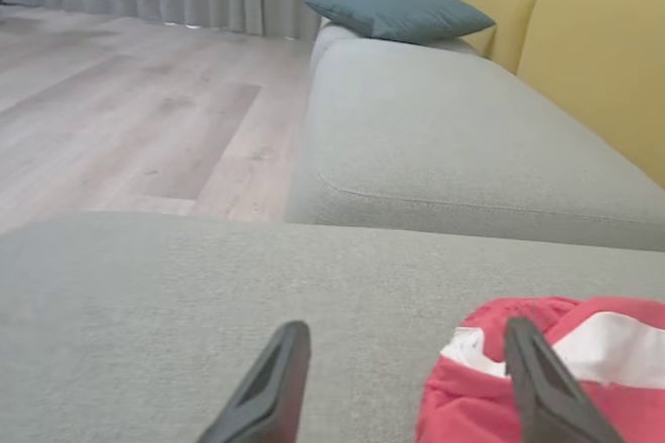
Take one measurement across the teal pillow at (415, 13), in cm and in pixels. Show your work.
Physical span ≈ 55.6 cm
Edge pixels: (318, 13), (483, 13)
Span in the image = 483 - 318 = 165 px
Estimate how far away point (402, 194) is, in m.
0.598
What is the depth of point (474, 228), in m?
0.612
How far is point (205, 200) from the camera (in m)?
1.215
